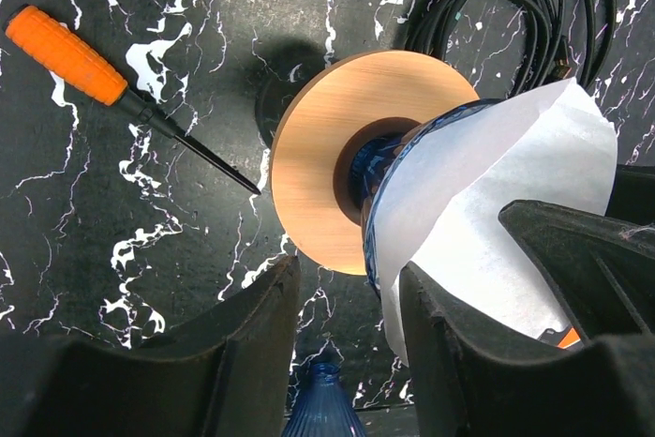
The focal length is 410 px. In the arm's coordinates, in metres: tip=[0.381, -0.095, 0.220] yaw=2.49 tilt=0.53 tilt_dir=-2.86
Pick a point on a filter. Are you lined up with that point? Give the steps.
Filter: pixel (508, 193)
Going straight down, the gripper lands at: (308, 201)
Error right in the picture ≈ 0.063 m
Error up in the picture ≈ 0.021 m
Picture right, in the arm's axes = (cos(yaw), sin(yaw)) = (cos(2.49), sin(2.49)) = (-0.795, 0.606)
Picture up, in the arm's axes = (-sin(yaw), cos(yaw)) = (-0.606, -0.795)
Move = error right × picture right + error up × picture up = 0.063 × (-0.795, 0.606) + 0.021 × (-0.606, -0.795) = (-0.063, 0.021) m
New position = tip + move = (0.381, -0.095) + (-0.063, 0.021) = (0.318, -0.074) m
Length of the move = √((-0.063)² + 0.021²) = 0.066 m
Lined up (within 0.02 m)? 0.066 ≥ 0.02, so no
